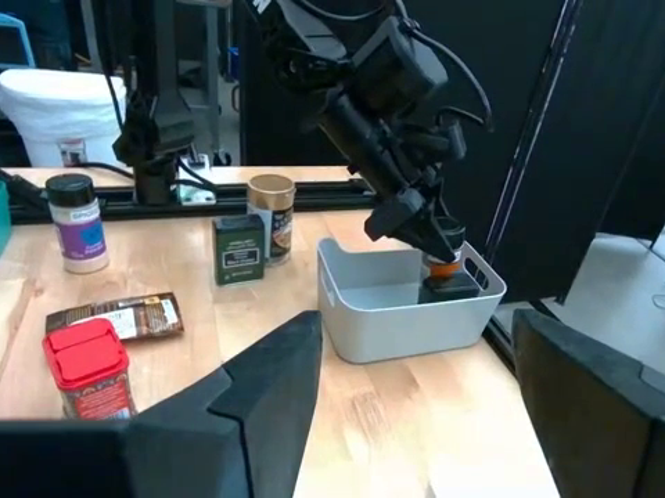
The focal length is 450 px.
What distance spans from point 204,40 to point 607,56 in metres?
2.389

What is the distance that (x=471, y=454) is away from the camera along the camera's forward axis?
39.6 cm

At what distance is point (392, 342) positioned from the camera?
0.469 meters

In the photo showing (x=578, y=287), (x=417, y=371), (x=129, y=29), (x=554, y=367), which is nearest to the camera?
(x=554, y=367)

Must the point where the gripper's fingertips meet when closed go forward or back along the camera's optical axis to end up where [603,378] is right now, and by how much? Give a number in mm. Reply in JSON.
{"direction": "back", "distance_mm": 41}

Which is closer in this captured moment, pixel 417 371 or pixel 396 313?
pixel 396 313

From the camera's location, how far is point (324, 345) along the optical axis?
499 millimetres

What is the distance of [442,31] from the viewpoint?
4.127ft

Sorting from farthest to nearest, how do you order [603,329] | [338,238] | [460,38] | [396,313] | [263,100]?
[603,329] > [263,100] > [460,38] > [338,238] > [396,313]

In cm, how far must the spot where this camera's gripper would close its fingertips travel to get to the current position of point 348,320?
34.3

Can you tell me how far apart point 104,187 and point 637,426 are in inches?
30.27

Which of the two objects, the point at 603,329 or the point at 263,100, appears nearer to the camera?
the point at 263,100

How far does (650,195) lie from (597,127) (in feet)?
4.326

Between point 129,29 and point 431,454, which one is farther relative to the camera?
point 129,29

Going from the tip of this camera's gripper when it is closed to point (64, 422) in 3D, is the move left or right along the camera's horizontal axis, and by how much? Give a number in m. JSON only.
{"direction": "left", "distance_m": 0.042}

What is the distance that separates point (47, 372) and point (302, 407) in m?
0.442

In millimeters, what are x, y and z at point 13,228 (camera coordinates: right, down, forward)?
(-417, -26, 626)

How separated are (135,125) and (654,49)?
1.637m

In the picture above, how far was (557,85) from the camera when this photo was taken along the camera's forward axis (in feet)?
4.556

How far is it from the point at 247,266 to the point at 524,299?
1.715 meters

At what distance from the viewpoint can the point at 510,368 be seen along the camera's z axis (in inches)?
19.28

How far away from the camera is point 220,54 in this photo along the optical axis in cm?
336.8

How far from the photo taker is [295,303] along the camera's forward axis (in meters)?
0.552

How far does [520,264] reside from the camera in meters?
1.829

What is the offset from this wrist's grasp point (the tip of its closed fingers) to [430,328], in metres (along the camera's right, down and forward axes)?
(0.085, 0.067, 0.368)

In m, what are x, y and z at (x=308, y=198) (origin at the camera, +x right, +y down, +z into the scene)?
(-0.038, -0.084, 0.758)

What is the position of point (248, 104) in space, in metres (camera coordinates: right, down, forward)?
(-0.256, -0.451, 1.428)
